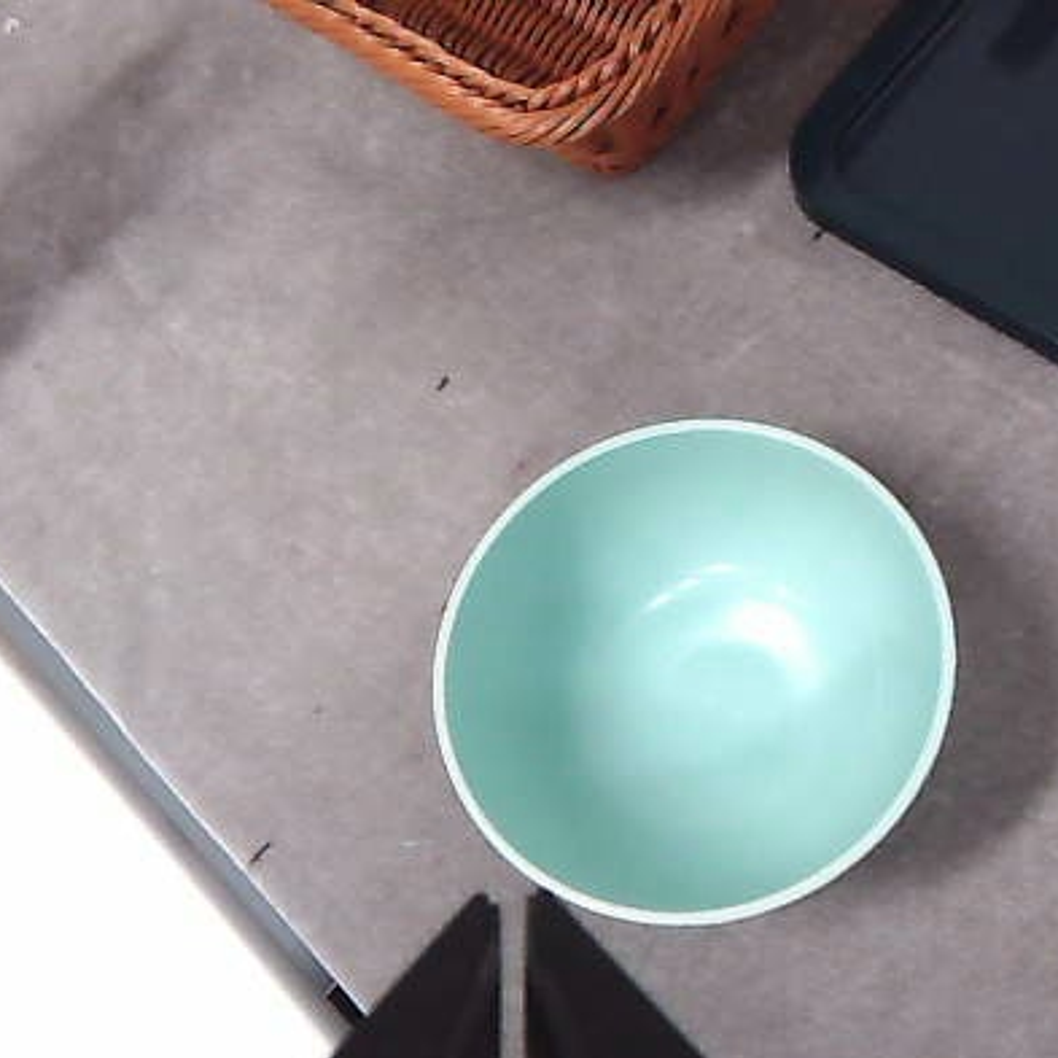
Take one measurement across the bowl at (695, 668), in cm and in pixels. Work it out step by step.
True size ≈ 12.2 cm
Edges: (432, 674), (957, 674)
Size in the image = 957 - 432 = 525 px
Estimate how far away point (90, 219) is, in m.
0.472
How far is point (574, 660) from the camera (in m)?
0.331
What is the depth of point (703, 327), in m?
0.364
